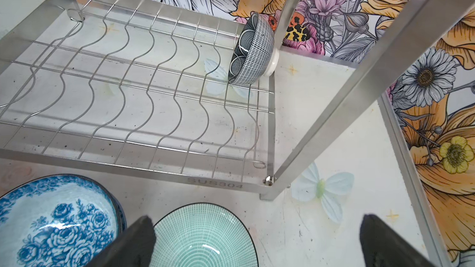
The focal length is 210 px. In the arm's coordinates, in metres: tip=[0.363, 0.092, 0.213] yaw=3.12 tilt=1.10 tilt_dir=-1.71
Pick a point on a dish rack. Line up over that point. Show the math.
Dish rack: pixel (100, 89)
Going straight down, the gripper lands at: (222, 250)
Offset right in the image ≈ -0.206 m
Offset up in the image ≈ 0.206 m
Image right, in the arm's axes = (cos(yaw), sin(yaw)) = (cos(3.12), sin(3.12)) = (-1.000, 0.022)
Image up, in the arm's axes = (-sin(yaw), cos(yaw)) = (-0.022, -1.000)
Move = offset right · image right + offset up · image up = -0.206 · (-1.000, 0.022) + 0.206 · (-0.022, -1.000) = (0.201, -0.211) m
Target = tip + move = (0.363, 0.092) + (0.201, -0.211) = (0.564, -0.119) m
Distance to move = √(0.201² + (-0.211)²) = 0.291 m
Lined up to begin with (within 0.02 m)? 0.291 ≥ 0.02, so no
